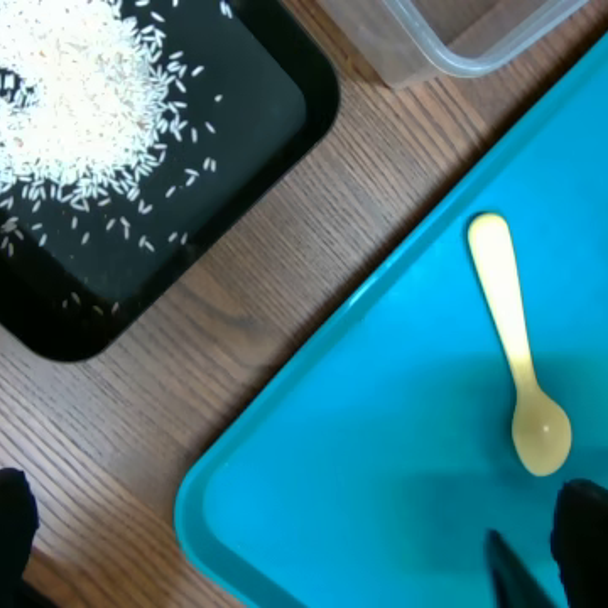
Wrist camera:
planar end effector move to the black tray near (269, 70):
Left 13 mm and up 58 mm.
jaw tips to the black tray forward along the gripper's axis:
224 mm.
